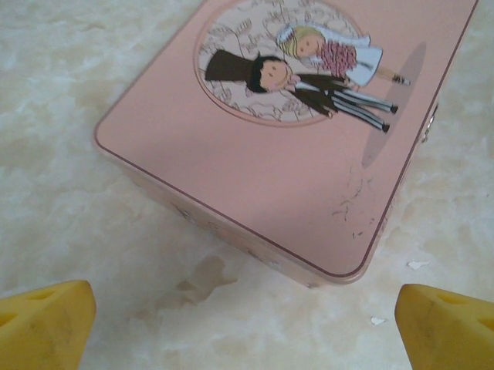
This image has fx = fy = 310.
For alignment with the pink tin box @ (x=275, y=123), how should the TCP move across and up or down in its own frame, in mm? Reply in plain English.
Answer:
To line the gripper up with the pink tin box @ (x=275, y=123) in its own frame, it should move 18mm to the right and 26mm up.
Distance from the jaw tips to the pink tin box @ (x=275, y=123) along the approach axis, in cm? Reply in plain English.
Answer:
Counting only the direction the gripper points, the pink tin box @ (x=275, y=123) is ahead of the jaw tips by 11.2cm.
